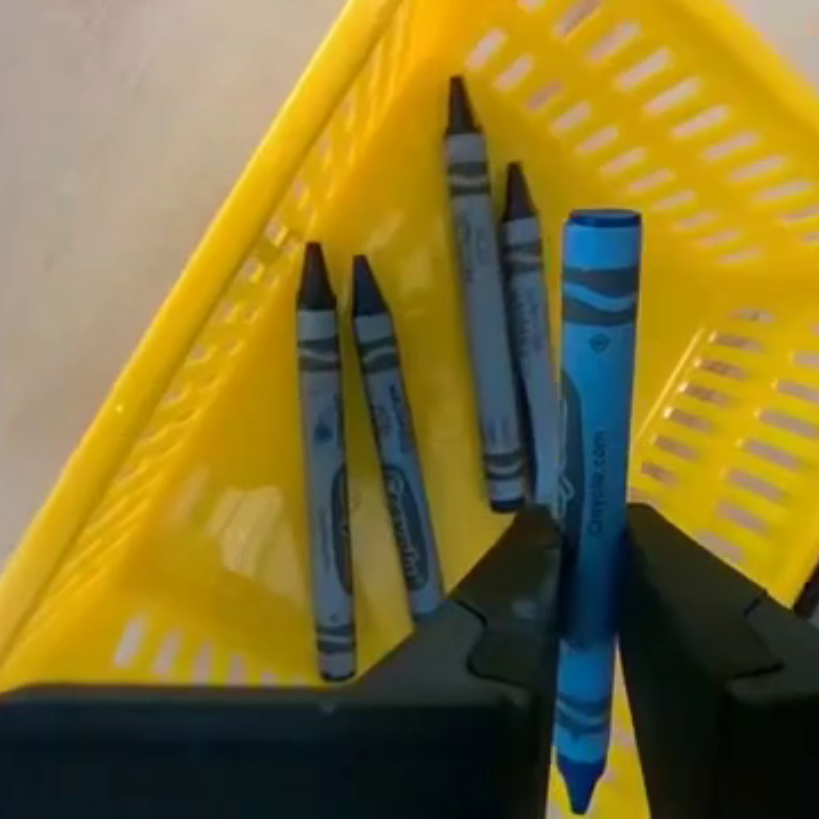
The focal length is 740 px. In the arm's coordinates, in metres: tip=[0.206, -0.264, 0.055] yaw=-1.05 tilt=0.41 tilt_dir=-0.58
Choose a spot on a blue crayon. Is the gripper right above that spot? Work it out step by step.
Blue crayon: at (597, 410)
Where the gripper would land: (465, 456)
Offset right in the image ~ -0.008 m (as if seen from straight overhead; perspective puts the point's pixel right of the landing spot)
Offset up in the image ~ 0.023 m
Image right, in the arm's axes = (cos(yaw), sin(yaw)) = (cos(-1.05), sin(-1.05)) = (0.498, -0.867)
Image up, in the arm's axes = (-sin(yaw), cos(yaw)) = (0.867, 0.498)
Move = offset right * image right + offset up * image up = -0.008 * (0.498, -0.867) + 0.023 * (0.867, 0.498) = (0.016, 0.018) m
Target = tip + move = (0.206, -0.264) + (0.016, 0.018) = (0.222, -0.246) m
Distance to move = sqrt(0.016**2 + 0.018**2) = 0.024 m
Lined up (within 0.02 m)? 0.024 >= 0.02, so no
